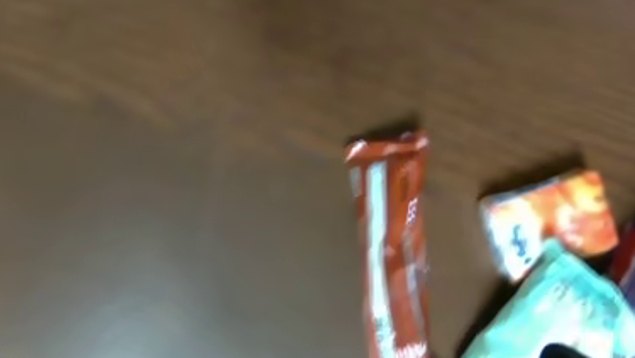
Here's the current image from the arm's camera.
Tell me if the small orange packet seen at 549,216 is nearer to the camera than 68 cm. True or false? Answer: True.
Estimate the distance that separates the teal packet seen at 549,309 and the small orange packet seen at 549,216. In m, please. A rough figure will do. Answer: 0.06 m.
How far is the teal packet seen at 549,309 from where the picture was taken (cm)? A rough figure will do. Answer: 35 cm.
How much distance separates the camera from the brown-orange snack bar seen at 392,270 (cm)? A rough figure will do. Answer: 36 cm.
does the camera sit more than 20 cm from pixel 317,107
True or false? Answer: True.
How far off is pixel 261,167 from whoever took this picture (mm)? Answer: 367 mm.
